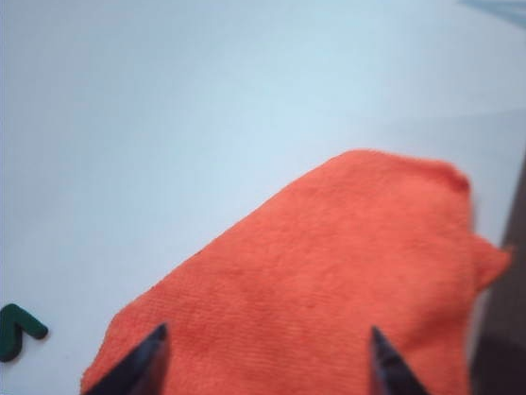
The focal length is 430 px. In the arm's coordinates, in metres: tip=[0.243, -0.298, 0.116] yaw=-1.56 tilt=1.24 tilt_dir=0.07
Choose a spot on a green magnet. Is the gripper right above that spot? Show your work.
Green magnet: pixel (17, 331)
Going straight down, the gripper lands: below the image
Gap right in the image ≈ -0.132 m
Gap up in the image ≈ 0.035 m
Image right, in the arm's axes = (cos(yaw), sin(yaw)) = (cos(-1.56), sin(-1.56)) = (0.011, -1.000)
Image up, in the arm's axes = (-sin(yaw), cos(yaw)) = (1.000, 0.011)
Move = gap right · image right + gap up · image up = -0.132 · (0.011, -1.000) + 0.035 · (1.000, 0.011) = (0.034, 0.132) m
New position = tip + move = (0.243, -0.298) + (0.034, 0.132) = (0.277, -0.166) m
Length of the move = √(0.034² + 0.132²) = 0.136 m
Lined up (within 0.02 m)? 0.136 ≥ 0.02, so no
